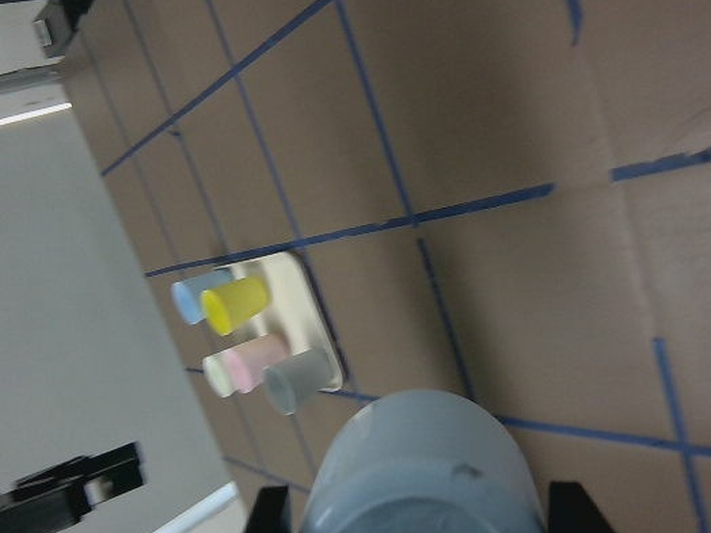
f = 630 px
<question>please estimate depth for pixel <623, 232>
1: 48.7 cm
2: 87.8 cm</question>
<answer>1</answer>
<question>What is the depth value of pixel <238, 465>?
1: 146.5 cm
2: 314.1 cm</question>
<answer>1</answer>
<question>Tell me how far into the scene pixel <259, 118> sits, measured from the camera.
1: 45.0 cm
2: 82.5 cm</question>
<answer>2</answer>
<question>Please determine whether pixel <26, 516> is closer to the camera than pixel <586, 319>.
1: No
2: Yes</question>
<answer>2</answer>
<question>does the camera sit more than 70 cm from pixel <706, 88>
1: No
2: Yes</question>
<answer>1</answer>
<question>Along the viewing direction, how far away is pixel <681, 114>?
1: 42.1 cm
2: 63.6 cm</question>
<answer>1</answer>
